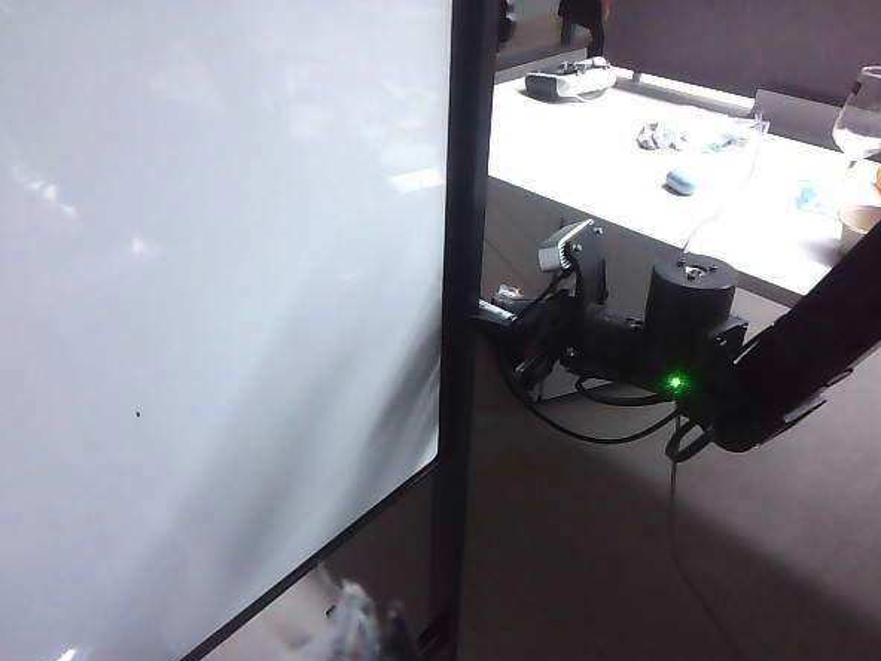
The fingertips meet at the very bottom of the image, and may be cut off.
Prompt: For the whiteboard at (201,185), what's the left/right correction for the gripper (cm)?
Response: left: 12.9 centimetres

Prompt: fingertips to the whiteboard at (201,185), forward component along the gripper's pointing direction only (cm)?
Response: 31.7 centimetres

